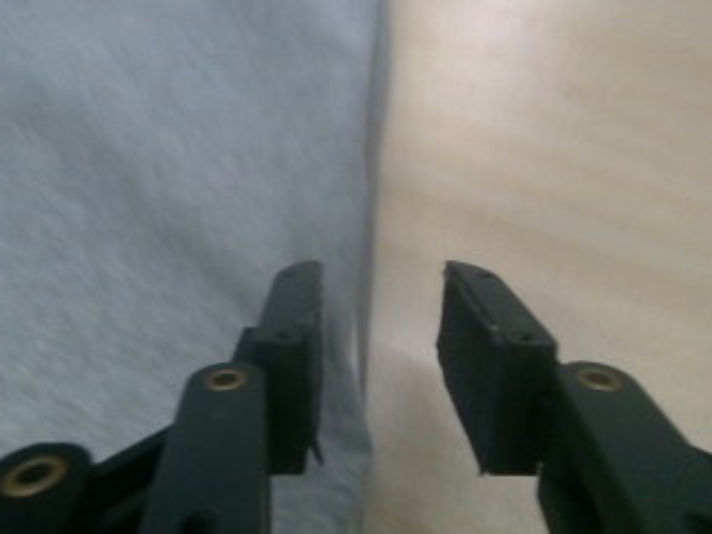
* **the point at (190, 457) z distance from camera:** 2.2 inches
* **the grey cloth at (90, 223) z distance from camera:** 5.6 inches
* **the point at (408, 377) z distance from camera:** 5.6 inches
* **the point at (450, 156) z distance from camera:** 6.7 inches
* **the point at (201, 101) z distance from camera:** 6.6 inches
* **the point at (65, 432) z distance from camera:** 4.4 inches
